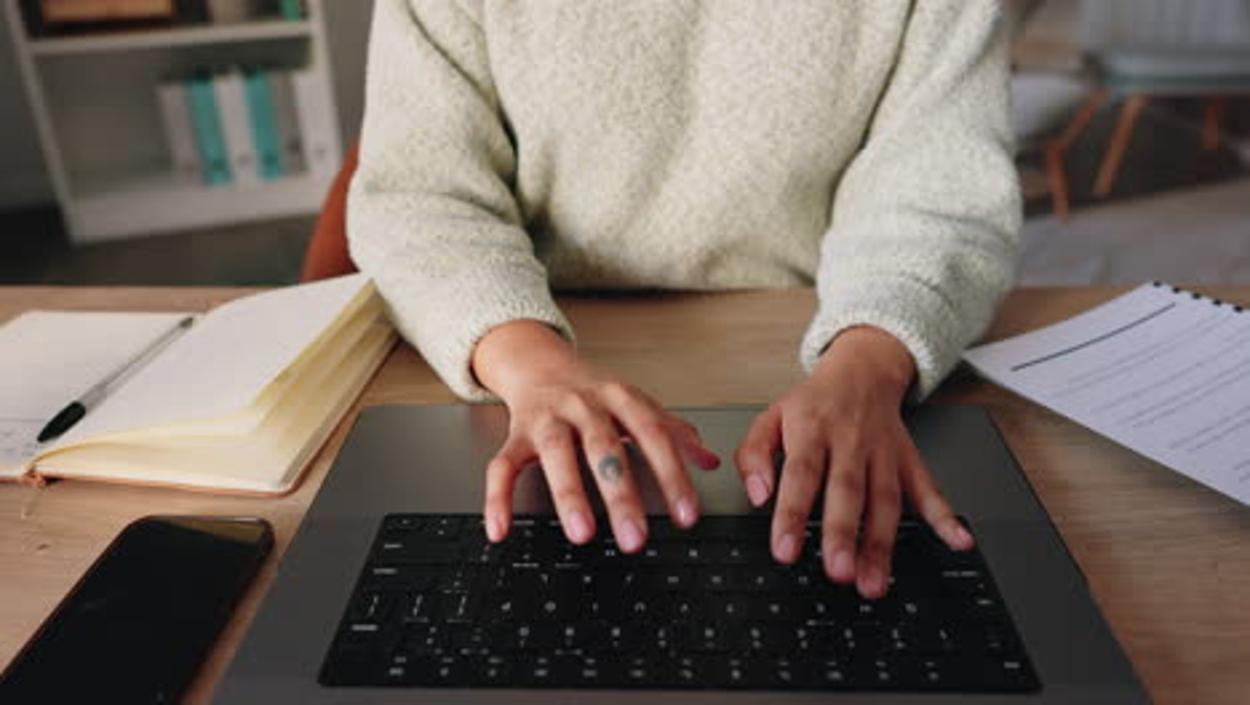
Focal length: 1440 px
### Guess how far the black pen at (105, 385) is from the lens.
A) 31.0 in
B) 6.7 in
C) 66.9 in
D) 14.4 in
A)

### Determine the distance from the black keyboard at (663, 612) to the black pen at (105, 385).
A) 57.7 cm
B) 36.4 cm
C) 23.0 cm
B)

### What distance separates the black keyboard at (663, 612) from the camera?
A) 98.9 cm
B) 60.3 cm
B)

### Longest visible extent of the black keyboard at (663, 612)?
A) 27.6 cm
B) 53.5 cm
A)

